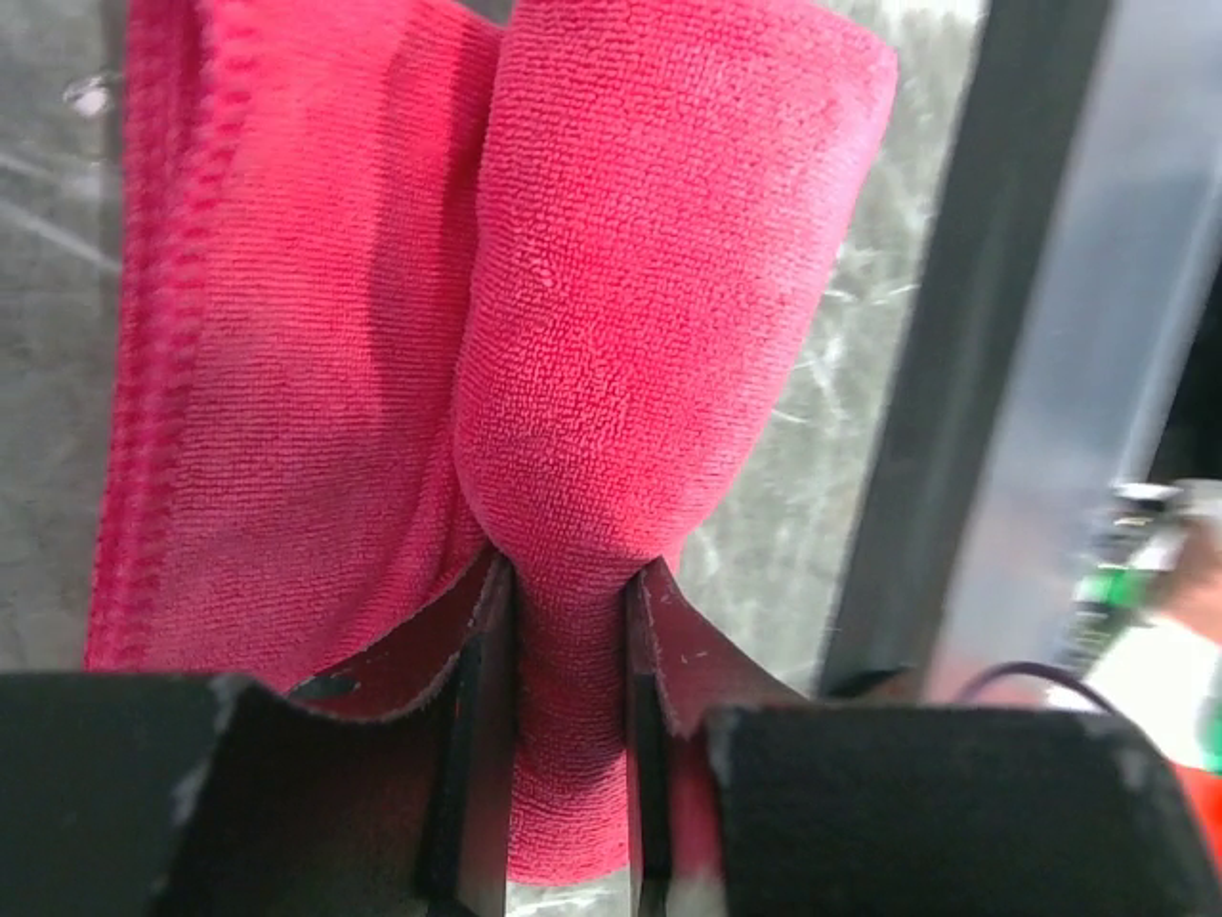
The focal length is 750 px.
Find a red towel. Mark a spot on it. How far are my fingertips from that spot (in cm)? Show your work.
Where the fingertips would meet: at (578, 552), depth ≈ 14.9 cm
Red towel: at (673, 161), depth ≈ 10.6 cm
Ahead = object depth - fingertip depth = 10.6 - 14.9 = -4.3 cm
Right of the fingertips ≈ 1.5 cm
Down from the fingertips ≈ -6.1 cm
Total distance = sqrt(ahead^2 + right^2 + down^2) = sqrt((-4.3)^2 + 1.5^2 + (-6.1)^2) = 7.6 cm
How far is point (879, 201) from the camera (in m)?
0.239
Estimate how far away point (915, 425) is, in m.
0.305
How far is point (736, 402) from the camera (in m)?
0.122
